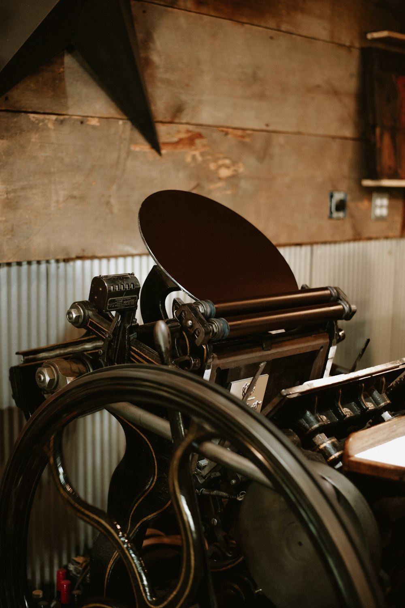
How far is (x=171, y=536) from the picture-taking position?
6.90 ft

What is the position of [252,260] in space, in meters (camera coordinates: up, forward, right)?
(0.13, 1.75, 0.15)

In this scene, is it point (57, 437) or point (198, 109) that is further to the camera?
point (198, 109)

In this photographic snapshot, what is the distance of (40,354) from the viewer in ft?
5.22

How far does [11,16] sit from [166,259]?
36.5 inches

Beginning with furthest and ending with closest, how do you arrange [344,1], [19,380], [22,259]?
[344,1] → [22,259] → [19,380]

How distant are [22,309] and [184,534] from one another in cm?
124

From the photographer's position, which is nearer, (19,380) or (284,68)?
(19,380)

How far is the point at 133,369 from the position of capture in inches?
43.2

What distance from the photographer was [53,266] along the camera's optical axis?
6.89 feet

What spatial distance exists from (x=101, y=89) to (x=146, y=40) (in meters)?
0.30

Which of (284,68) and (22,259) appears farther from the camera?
(284,68)

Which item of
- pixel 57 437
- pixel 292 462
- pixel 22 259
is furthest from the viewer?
pixel 22 259

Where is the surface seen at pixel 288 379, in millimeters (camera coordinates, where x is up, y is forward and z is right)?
(-213, 1614, 243)

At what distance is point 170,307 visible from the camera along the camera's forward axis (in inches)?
94.7

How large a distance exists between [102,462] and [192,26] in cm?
185

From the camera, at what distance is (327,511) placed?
0.86 m

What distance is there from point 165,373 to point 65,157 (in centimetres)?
132

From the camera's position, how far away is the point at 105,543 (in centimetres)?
153

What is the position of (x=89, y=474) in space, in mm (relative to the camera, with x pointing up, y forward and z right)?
(-680, 2270, -450)

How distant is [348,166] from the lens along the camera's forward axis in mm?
3084

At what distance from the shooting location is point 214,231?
1.73 meters

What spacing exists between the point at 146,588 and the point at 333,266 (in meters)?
2.24
